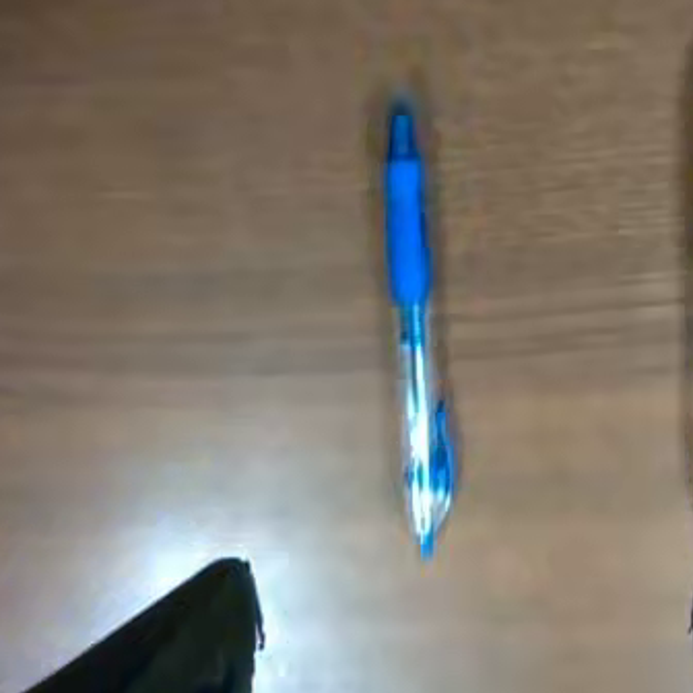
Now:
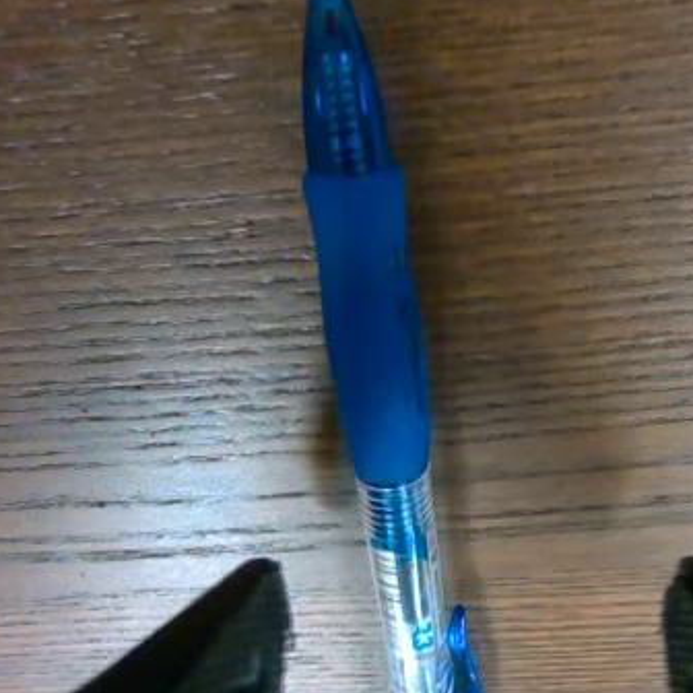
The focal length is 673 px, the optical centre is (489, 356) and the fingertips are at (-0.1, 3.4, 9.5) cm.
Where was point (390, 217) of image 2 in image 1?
[416, 179]
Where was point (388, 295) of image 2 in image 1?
[413, 213]
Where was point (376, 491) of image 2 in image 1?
[402, 310]
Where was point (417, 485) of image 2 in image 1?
[422, 308]
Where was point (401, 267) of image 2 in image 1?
[419, 199]
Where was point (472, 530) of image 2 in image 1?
[451, 355]
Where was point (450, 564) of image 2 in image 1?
[439, 373]
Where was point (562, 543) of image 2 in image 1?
[498, 365]
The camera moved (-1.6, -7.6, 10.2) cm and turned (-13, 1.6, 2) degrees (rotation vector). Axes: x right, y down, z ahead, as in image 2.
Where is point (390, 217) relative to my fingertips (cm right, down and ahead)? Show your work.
Same point in image 1: (416, 179)
Lens distortion: small
Without the rotation = (416, 179) rotated by (13, -1.6, -2) degrees = (380, 5)
Shift in y = 5 − 217 = -212 px
Pixels from centre = 5 − 356 = -351 px
Depth = (focal length × move down − pixels from centre × move ahead) ÷ shift = (673 × (-7.6) − (-351) × 10.2) ÷ (-212) = (-5114.8 − (-3580.2)) ÷ (-212) = -1534.6 ÷ (-212) = 7.2 cm
Right of the camera = (x − centre x) × depth ÷ focal length = (390 − 489) × 7.2 ÷ 673 = -1.1 cm
Down from the camera = (y − centre y) × depth ÷ focal length = (217 − 356) × 7.2 ÷ 673 = -1.5 cm
Offset = (right, down, depth) − fingertips = (-1.1, -1.5, 7.2) − (-0.1, 3.4, 9.5) = (-1.0, -4.9, -2.3) cm
Is that point where the fingertips would close? no
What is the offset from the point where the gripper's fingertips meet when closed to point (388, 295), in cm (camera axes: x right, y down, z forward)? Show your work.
Same point in image 1: (413, 213)
Lens distortion: small
Without the rotation = (413, 213) rotated by (13, -1.6, -2) degrees = (379, 45)
Shift in y = 45 − 295 = -250 px
Pixels from centre = 45 − 356 = -311 px
Depth = (focal length × move down − pixels from centre × move ahead) ÷ shift = (673 × (-7.6) − (-311) × 10.2) ÷ (-250) = (-5114.8 − (-3172.2)) ÷ (-250) = -1942.6 ÷ (-250) = 7.8 cm
Right of the camera = (x − centre x) × depth ÷ focal length = (388 − 489) × 7.8 ÷ 673 = -1.2 cm
Down from the camera = (y − centre y) × depth ÷ focal length = (295 − 356) × 7.8 ÷ 673 = -0.7 cm
Offset = (right, down, depth) − fingertips = (-1.2, -0.7, 7.8) − (-0.1, 3.4, 9.5) = (-1.1, -4.1, -1.7) cm
Is that point where the fingertips would close? no
